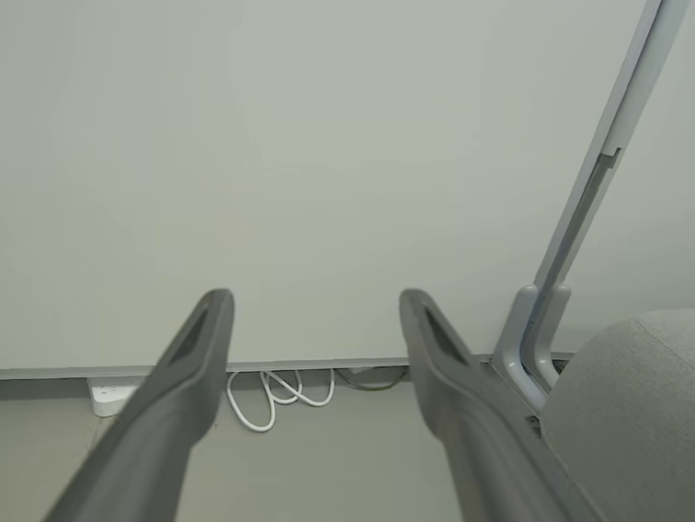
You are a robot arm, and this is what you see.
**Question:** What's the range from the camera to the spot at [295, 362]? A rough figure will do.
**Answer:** Roughly 31 inches

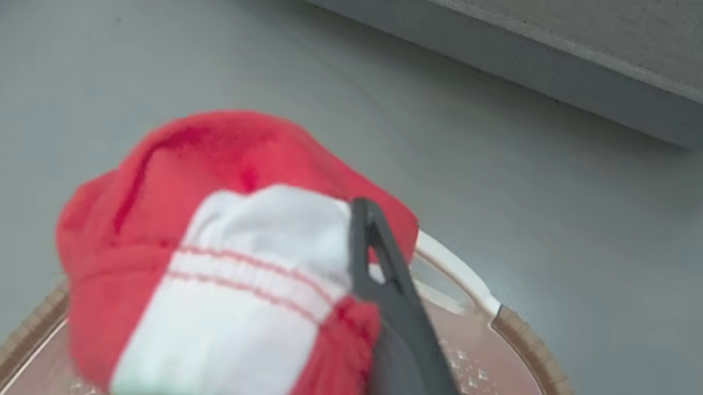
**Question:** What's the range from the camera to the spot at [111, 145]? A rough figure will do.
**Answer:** Roughly 18 inches

